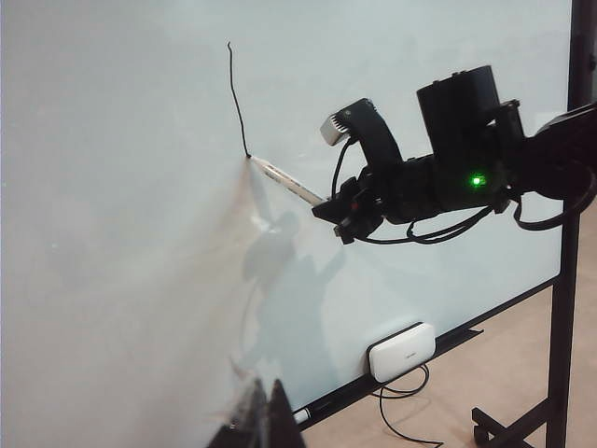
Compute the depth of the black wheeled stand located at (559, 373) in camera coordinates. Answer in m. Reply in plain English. From the lens, the black wheeled stand located at (559, 373) is about 1.017 metres away.
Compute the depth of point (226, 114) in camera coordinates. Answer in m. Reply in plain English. From the lens, point (226, 114) is about 0.501 metres away.
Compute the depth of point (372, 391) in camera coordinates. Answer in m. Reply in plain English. From the lens, point (372, 391) is about 0.684 metres away.
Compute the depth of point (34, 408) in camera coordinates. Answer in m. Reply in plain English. From the lens, point (34, 408) is about 0.468 metres away.
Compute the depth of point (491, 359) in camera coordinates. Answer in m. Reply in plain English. From the lens, point (491, 359) is about 1.706 metres away.
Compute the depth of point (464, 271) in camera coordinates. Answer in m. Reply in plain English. From the lens, point (464, 271) is about 0.767 metres away.
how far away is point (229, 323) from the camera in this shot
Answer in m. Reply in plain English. The camera sees point (229, 323) at a depth of 0.562 metres.
